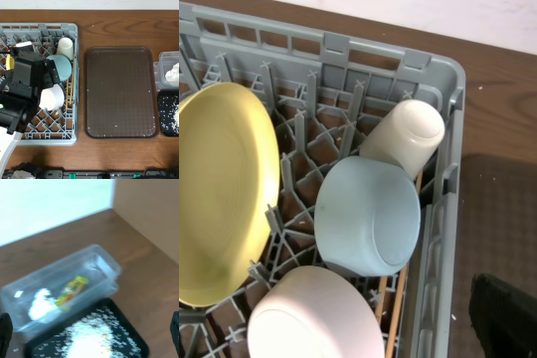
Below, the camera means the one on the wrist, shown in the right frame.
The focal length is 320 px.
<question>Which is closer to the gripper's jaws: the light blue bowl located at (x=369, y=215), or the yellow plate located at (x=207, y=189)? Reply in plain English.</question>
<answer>I'd say the light blue bowl.</answer>
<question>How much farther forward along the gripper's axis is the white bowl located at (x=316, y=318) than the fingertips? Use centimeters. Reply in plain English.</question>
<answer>Close to 9.4 centimeters.</answer>
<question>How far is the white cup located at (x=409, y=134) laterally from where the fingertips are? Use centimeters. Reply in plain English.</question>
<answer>About 8.9 centimeters to the right.</answer>
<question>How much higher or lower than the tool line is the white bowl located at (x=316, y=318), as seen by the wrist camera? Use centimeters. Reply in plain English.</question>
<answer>The white bowl located at (x=316, y=318) is 12.0 centimeters down.</answer>
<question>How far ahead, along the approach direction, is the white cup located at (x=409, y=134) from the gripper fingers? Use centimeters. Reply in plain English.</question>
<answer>Approximately 23.5 centimeters.</answer>
